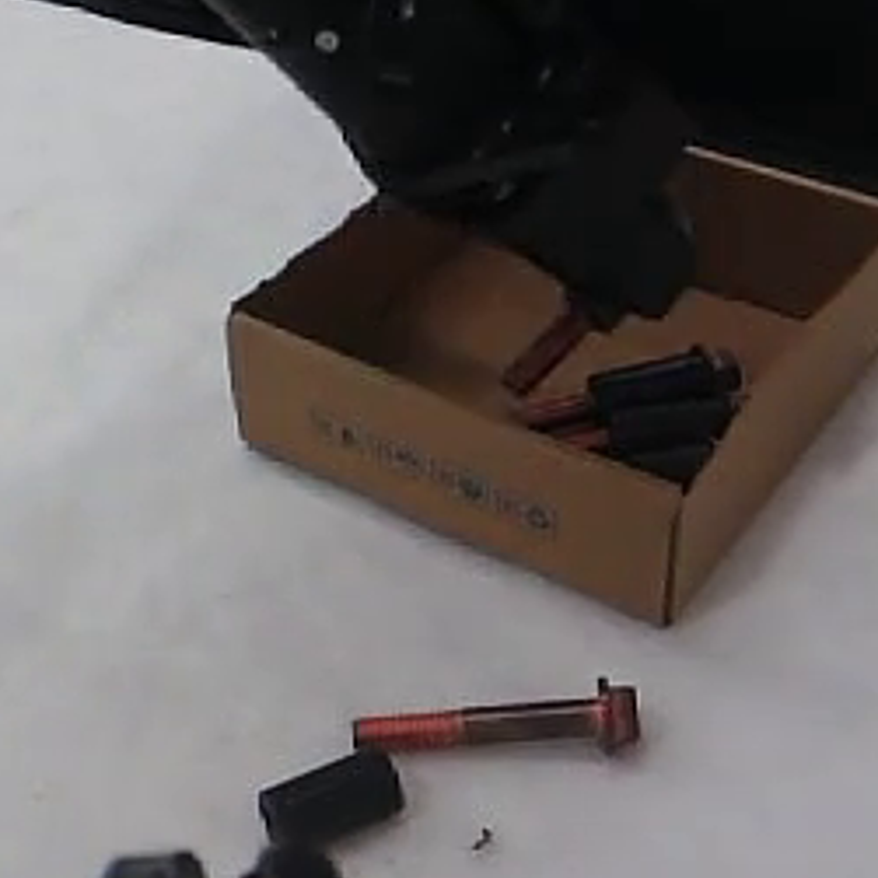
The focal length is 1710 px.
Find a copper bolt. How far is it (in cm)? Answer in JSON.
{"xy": [599, 718], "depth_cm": 43.8}
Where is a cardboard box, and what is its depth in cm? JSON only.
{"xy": [445, 309], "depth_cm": 58.1}
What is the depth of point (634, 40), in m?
0.69
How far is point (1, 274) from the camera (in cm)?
62.6
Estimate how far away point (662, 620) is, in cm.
46.9
